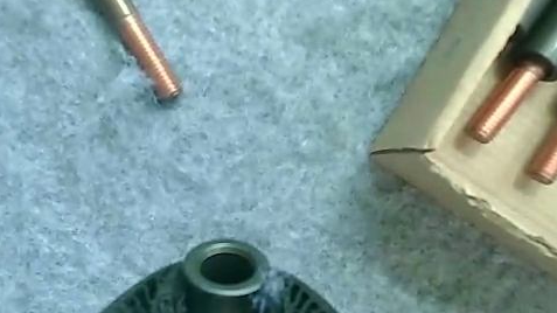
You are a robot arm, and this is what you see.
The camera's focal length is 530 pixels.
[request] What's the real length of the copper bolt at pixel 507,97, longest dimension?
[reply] about 32mm
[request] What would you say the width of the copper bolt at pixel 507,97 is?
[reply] about 10mm
